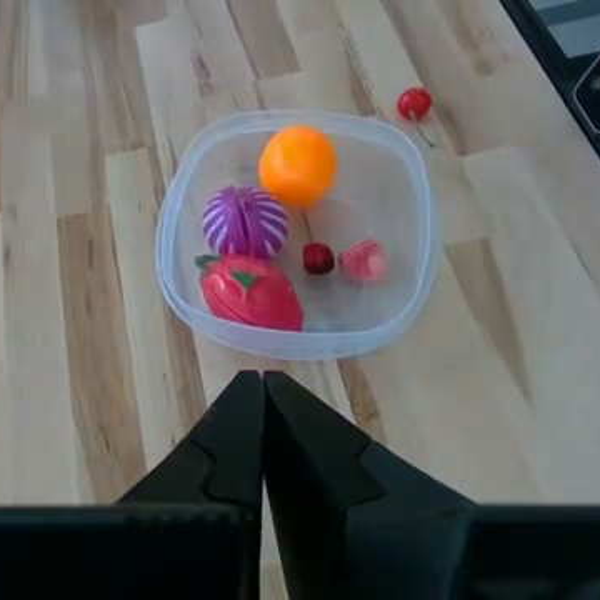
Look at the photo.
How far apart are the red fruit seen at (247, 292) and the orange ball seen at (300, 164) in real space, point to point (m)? 0.097 metres
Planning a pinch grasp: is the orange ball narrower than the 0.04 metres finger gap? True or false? false
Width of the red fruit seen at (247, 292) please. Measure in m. 0.041 metres
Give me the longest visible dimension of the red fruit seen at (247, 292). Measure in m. 0.062 metres
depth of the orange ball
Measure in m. 0.359 metres
